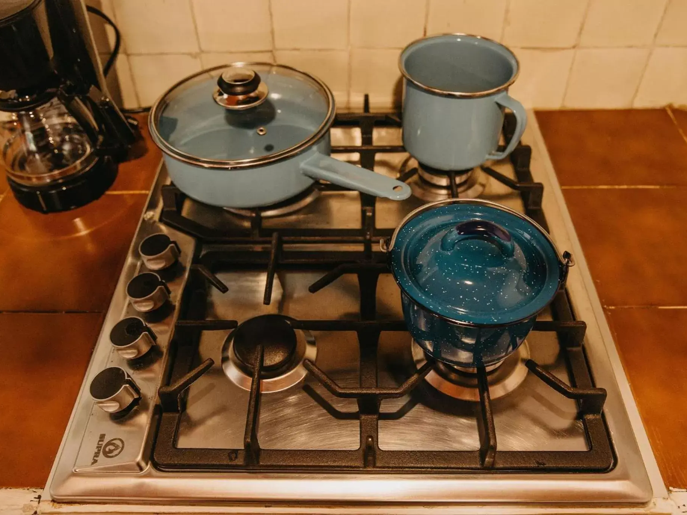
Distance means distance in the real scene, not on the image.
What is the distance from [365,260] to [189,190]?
230mm

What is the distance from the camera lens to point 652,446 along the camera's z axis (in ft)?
1.83

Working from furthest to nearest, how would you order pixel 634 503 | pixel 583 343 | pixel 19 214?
pixel 19 214, pixel 583 343, pixel 634 503

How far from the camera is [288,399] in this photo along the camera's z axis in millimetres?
587

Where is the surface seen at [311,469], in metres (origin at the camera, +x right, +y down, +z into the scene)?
(-0.03, 0.20, 0.53)

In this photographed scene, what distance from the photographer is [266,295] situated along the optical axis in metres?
0.61

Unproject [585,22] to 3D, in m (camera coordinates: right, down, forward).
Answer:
(0.37, -0.36, 0.87)

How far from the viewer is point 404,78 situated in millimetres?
711

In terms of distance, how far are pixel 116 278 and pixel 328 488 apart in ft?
1.29

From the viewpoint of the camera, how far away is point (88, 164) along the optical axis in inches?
31.7

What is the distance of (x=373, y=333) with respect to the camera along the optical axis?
616 millimetres

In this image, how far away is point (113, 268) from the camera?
74cm

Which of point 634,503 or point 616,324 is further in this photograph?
point 616,324

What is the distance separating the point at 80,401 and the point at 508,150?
0.58 m

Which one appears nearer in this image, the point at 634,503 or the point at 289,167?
the point at 634,503

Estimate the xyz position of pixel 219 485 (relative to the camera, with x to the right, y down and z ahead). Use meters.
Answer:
(-0.11, 0.21, 0.52)

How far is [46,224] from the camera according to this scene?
0.79 meters

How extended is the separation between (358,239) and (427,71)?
0.27 m

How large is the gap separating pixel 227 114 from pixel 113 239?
0.23 metres

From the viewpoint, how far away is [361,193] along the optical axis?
0.76m

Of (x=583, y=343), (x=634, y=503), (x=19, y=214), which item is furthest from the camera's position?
(x=19, y=214)

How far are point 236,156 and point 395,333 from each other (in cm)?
29
